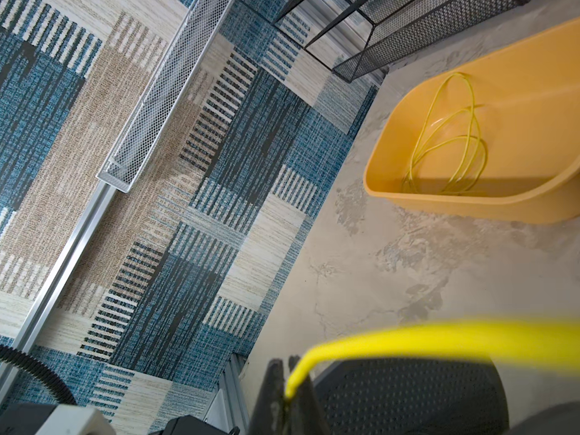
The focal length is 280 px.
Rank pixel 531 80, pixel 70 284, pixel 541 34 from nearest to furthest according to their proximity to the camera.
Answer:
pixel 541 34, pixel 531 80, pixel 70 284

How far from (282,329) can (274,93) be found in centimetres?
46.7

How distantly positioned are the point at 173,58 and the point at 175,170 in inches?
7.64

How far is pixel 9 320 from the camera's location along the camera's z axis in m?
0.514

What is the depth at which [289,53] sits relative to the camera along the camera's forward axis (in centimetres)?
62.2

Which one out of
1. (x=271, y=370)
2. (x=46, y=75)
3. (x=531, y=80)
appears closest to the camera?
(x=271, y=370)

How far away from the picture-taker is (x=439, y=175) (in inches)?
14.65

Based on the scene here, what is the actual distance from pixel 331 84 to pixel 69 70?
521 millimetres

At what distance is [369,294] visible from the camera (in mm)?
391

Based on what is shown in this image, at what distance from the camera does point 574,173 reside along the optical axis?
19.1cm

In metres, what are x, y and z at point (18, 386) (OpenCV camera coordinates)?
(-0.521, 0.302, 0.530)

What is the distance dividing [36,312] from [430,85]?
734mm

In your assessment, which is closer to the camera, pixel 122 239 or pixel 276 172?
pixel 122 239

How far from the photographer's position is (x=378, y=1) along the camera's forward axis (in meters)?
0.517

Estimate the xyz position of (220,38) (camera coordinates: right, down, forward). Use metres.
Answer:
(-0.142, -0.341, 0.570)

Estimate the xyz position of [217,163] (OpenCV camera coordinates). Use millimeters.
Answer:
(-158, -109, 604)

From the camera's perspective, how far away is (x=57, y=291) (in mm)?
510

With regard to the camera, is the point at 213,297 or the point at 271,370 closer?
the point at 271,370

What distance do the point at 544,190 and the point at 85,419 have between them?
0.994 ft

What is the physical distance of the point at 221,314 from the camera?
2.161 ft

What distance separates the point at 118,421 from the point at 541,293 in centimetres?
78.4

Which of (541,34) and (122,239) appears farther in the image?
(122,239)

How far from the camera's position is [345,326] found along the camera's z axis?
1.324ft
